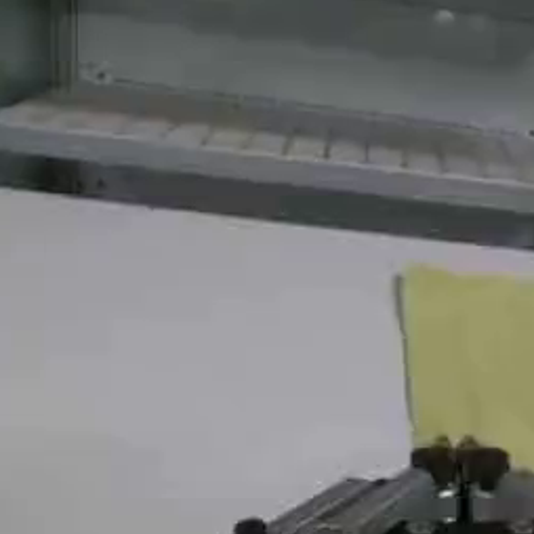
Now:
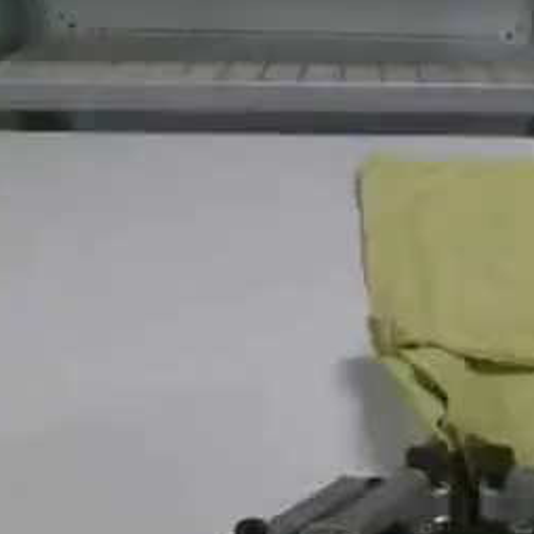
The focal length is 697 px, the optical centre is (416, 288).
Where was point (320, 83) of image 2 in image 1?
[348, 163]
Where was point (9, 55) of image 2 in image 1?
[36, 99]
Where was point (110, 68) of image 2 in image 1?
[135, 123]
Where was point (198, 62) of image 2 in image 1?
[224, 126]
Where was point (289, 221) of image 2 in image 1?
[324, 329]
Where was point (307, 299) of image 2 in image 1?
[346, 431]
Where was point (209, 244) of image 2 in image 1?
[237, 349]
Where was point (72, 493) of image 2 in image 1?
out of view
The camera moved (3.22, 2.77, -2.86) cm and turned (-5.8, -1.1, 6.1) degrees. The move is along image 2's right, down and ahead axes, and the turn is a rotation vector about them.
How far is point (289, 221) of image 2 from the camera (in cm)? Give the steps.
Same point in image 1: (324, 329)
Lens distortion: small
With the camera's turn undone = (324, 329) rotated by (5.8, 1.1, -6.1) degrees = (339, 267)
Disparity in x = 339 − 289 = 50 px
Pixels from centre = 339 − 416 = -77 px
Depth = (focal length × move right − pixels from centre × move ahead) / disparity = (697 × 3.22 − (-77) × (-2.86)) / 50 = (2244.34 − 220.22) / 50 = 2024.12 / 50 = 40.5 cm
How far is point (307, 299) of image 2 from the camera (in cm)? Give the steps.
Same point in image 1: (346, 431)
Lens distortion: small
With the camera's turn undone = (346, 431) rotated by (5.8, 1.1, -6.1) degrees = (372, 364)
Disparity in x = 372 − 307 = 65 px
Pixels from centre = 372 − 416 = -44 px
Depth = (focal length × move right − pixels from centre × move ahead) / disparity = (697 × 3.22 − (-44) × (-2.86)) / 65 = (2244.34 − 125.84) / 65 = 2118.5 / 65 = 32.6 cm
